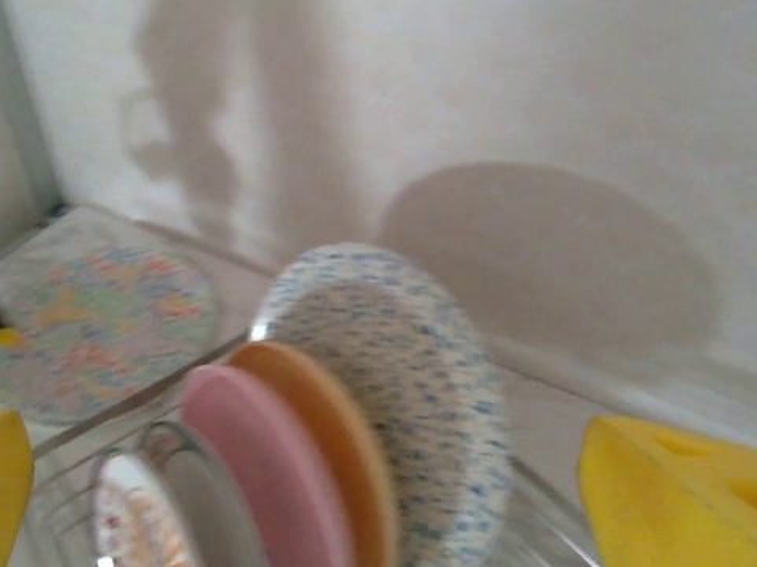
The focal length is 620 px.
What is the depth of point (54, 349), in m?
0.68
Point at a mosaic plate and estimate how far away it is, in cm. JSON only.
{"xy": [117, 318], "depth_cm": 71.0}
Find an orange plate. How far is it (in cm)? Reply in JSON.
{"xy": [321, 401], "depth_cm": 38.9}
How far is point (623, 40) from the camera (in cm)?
41.7
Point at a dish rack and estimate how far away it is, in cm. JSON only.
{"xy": [546, 544], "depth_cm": 50.3}
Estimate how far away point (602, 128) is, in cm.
45.8
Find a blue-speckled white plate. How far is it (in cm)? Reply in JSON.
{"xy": [373, 318], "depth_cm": 45.6}
